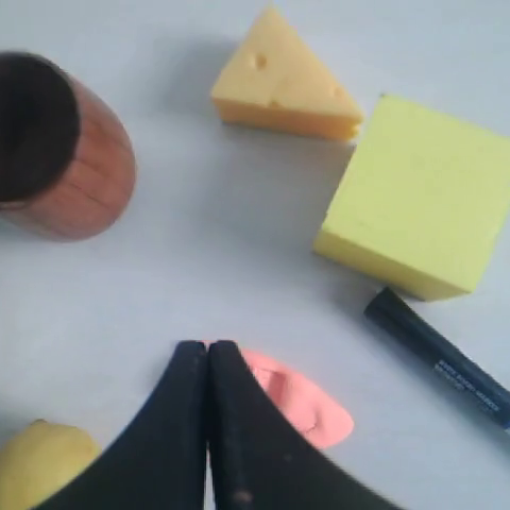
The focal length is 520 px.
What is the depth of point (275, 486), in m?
0.065
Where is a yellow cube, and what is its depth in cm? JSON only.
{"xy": [418, 213], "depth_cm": 20.3}
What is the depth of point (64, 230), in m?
0.237
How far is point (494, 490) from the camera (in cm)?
23.8
